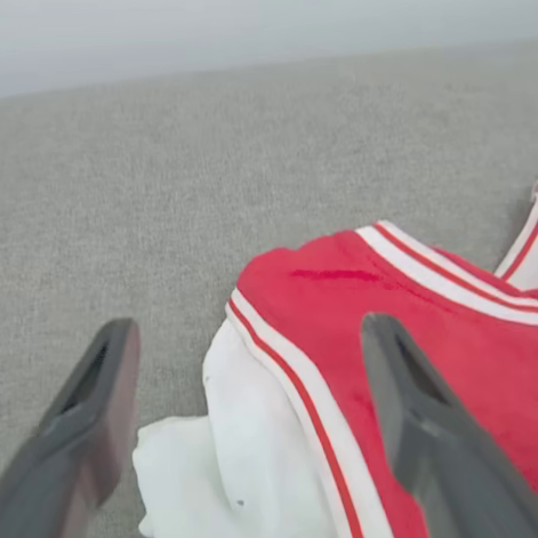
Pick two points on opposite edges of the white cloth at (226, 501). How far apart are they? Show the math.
Real size ≈ 6.7 cm
Edge pixels: (143, 533), (316, 469)
Size in pixels = √((316 - 143)² + (533 - 469)²) = 184 px
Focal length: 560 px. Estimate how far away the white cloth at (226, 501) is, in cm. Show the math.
Depth = focal length × real size / size in pixels = 560 × 6.7 / 184 = 20.4 cm
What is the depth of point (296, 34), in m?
0.544
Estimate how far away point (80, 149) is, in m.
0.371
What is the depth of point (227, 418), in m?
0.221
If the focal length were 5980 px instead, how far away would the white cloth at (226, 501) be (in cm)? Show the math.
Depth = focal length × real size / size in pixels = 5980 × 6.7 / 184 = 217.8 cm
